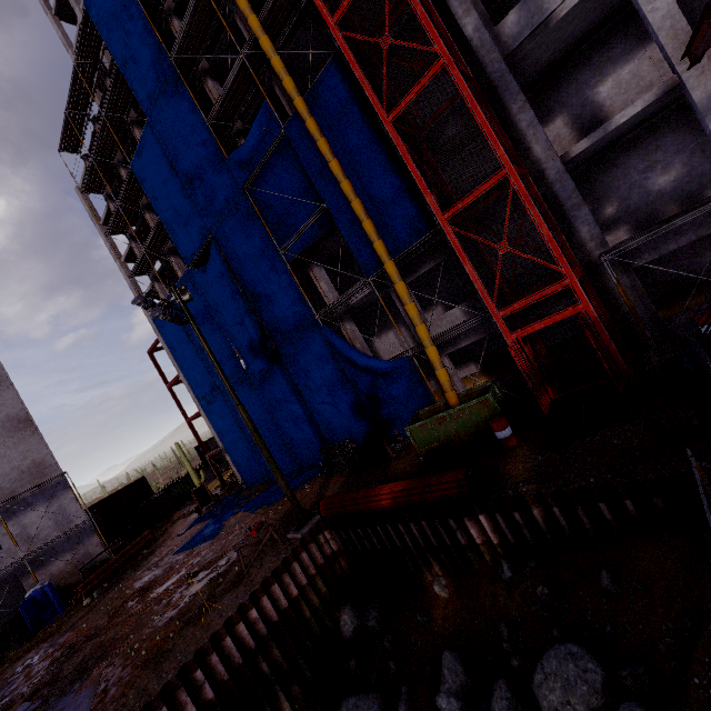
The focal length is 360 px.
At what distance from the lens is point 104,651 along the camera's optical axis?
13812 mm

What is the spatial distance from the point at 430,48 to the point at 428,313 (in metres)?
12.9

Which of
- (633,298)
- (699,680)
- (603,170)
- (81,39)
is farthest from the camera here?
(81,39)

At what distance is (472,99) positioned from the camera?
36.3ft

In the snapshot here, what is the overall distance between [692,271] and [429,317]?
11.8 metres

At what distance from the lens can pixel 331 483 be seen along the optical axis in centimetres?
1836

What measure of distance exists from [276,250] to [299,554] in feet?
47.7

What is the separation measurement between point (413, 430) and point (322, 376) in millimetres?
7630

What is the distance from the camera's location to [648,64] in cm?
1352

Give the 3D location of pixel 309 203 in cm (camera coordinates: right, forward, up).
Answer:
(-229, 1767, 754)

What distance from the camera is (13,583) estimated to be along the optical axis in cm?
3188

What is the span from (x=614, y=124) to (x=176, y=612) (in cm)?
2337

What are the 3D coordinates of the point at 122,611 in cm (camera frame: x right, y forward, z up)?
(-1128, 1723, -1241)

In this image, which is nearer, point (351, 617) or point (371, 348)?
point (351, 617)

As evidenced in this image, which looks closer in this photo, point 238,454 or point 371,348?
point 371,348

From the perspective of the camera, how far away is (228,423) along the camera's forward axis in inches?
1093

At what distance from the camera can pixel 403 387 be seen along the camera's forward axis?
17.1 m

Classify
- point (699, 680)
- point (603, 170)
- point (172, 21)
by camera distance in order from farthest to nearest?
1. point (172, 21)
2. point (603, 170)
3. point (699, 680)

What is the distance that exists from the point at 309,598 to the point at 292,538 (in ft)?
7.23

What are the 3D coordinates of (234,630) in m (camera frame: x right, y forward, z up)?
(-3.77, 11.12, -8.60)

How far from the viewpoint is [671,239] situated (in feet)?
38.6

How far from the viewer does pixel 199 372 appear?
1093 inches

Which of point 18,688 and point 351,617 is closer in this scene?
point 351,617
